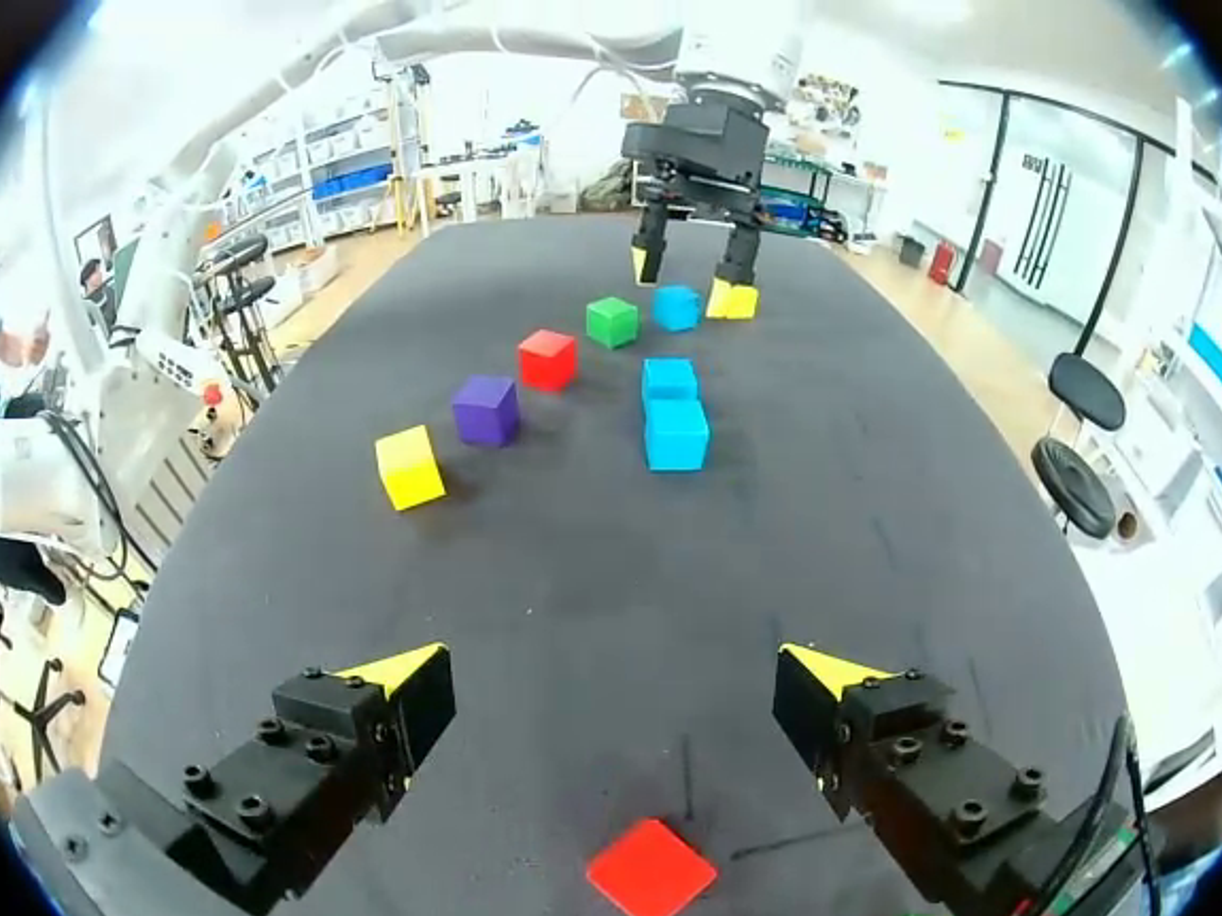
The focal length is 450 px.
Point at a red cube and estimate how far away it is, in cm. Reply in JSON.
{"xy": [547, 355], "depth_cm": 28.1}
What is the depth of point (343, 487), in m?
0.236
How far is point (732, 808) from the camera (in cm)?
13.9
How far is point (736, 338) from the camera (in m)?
0.372
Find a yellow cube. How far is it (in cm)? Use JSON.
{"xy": [406, 458], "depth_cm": 21.1}
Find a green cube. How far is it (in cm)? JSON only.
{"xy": [613, 319], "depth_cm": 32.9}
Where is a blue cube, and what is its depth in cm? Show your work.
Position in the image: (674, 423)
Endpoints: (676, 400), (676, 470)
Size in the image = 470 − 400 = 70 px
Actual size ≈ 4.0 cm
Depth = focal length × actual size ÷ size in the image = 450 × 4.0 ÷ 70 = 25.7 cm
